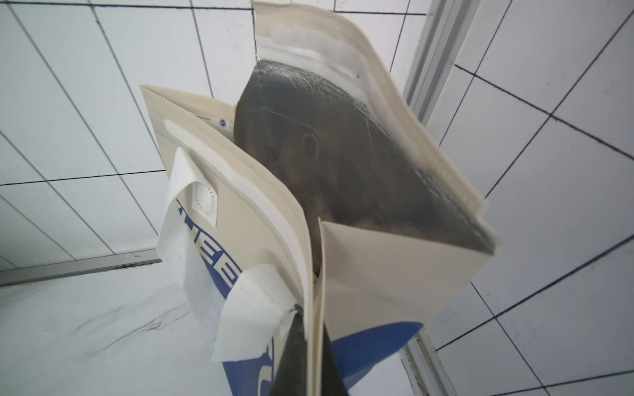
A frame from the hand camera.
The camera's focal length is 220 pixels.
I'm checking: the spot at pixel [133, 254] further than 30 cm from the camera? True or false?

True

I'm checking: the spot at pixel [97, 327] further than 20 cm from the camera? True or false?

True

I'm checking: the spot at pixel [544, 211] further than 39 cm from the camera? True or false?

False

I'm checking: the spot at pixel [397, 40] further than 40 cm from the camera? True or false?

False

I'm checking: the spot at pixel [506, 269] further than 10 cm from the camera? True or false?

True

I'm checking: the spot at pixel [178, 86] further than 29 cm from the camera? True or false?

False

